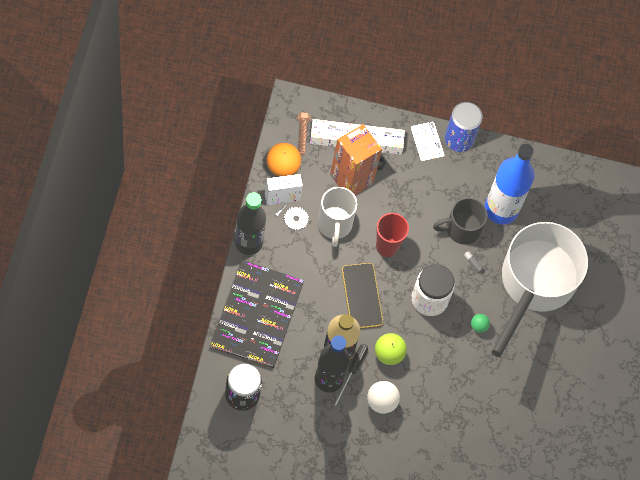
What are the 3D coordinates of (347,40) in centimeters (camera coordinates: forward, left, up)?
(515.2, -7.3, 53.1)

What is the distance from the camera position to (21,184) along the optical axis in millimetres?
4923

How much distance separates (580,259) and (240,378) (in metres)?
0.783

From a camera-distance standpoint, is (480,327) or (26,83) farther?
(26,83)

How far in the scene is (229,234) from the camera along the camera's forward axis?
4.917m

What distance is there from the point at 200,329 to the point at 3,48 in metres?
0.931

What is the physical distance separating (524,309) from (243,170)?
1.200m

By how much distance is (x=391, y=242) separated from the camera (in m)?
4.036

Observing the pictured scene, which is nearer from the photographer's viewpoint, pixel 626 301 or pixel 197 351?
pixel 626 301

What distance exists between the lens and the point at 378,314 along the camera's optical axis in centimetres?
408.1

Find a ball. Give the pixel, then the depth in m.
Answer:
(383,397), 3.953 m

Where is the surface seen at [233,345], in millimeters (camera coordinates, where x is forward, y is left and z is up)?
(4023, 180, -219)

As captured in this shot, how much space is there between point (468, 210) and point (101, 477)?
1160 millimetres

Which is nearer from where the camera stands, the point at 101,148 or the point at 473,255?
the point at 473,255

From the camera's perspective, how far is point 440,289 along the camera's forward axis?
3999 millimetres

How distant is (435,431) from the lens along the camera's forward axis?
13.131 feet

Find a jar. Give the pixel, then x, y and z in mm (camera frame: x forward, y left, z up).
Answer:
(243,387), at (3893, 154, -297)

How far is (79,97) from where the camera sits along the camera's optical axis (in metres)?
3.936

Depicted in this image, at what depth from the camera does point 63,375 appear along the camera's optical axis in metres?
4.743
